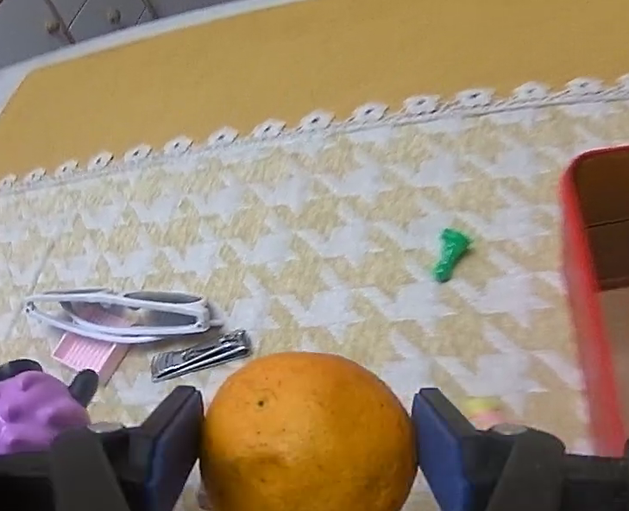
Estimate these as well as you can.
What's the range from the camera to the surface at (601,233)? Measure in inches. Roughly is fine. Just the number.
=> 12
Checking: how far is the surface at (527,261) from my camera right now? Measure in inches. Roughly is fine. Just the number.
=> 12
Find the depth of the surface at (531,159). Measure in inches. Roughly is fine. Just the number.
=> 14
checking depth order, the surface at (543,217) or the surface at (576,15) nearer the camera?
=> surface at (543,217)
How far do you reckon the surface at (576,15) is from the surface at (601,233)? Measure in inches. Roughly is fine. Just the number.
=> 8
